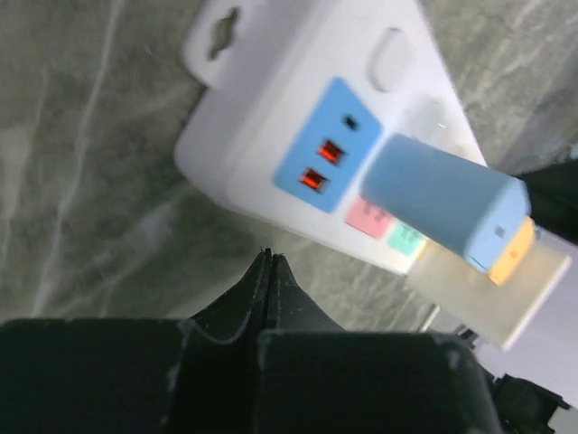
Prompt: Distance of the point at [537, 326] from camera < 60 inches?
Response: yes

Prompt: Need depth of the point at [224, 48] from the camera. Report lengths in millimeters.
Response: around 101 millimeters

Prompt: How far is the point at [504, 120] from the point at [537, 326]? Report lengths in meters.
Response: around 0.616 meters

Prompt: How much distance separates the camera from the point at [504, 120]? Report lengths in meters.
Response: around 0.257 meters

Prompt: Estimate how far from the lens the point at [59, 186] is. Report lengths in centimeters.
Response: around 9.3 centimeters

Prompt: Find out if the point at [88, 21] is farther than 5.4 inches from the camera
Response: no

